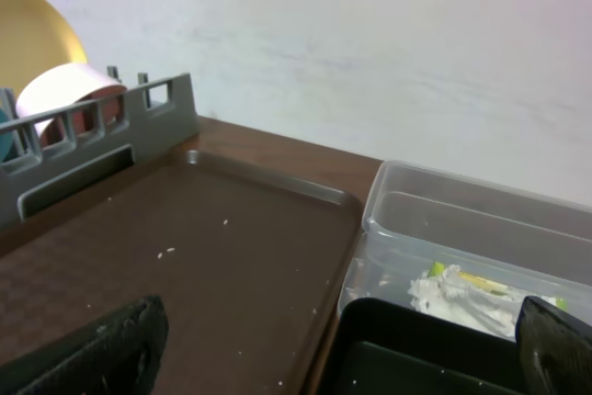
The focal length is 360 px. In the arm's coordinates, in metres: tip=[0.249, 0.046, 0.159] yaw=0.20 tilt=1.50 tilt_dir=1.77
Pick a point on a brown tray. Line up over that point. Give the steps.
Brown tray: pixel (246, 280)
Where the gripper would land: below the image
Error right in the image ≈ -0.067 m
Error up in the image ≈ 0.181 m
Image right, in the arm's axes = (cos(yaw), sin(yaw)) = (cos(0.20), sin(0.20)) = (0.980, 0.199)
Image up, in the arm's axes = (-sin(yaw), cos(yaw)) = (-0.199, 0.980)
Move = error right × image right + error up × image up = -0.067 × (0.980, 0.199) + 0.181 × (-0.199, 0.980) = (-0.102, 0.164) m
Goal = tip + move = (0.249, 0.046) + (-0.102, 0.164) = (0.147, 0.210) m
Distance to move = √((-0.102)² + 0.164²) = 0.193 m
Lined up before the move (within 0.02 m)? 0.193 ≥ 0.02, so no
